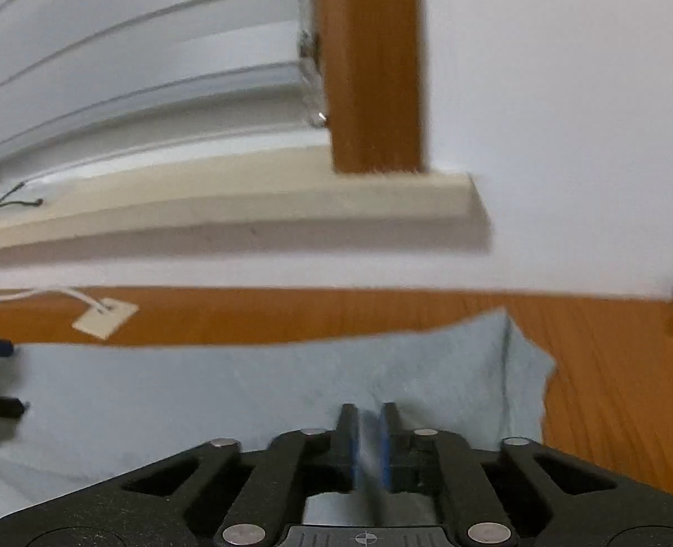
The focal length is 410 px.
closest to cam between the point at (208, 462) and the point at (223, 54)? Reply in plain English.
The point at (208, 462) is in front.
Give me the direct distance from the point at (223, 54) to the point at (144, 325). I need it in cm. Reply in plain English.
Roughly 28.3 centimetres.
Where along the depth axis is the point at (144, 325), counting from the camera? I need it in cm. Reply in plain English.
Estimated at 38.1 centimetres.
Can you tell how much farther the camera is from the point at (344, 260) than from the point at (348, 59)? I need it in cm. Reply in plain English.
My estimate is 9.7 centimetres.
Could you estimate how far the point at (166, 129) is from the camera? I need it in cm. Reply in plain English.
The depth is 42.8 centimetres.
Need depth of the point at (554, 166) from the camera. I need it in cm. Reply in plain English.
It's about 31.1 centimetres away.
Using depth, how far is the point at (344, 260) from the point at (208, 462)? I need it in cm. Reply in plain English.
My estimate is 32.1 centimetres.
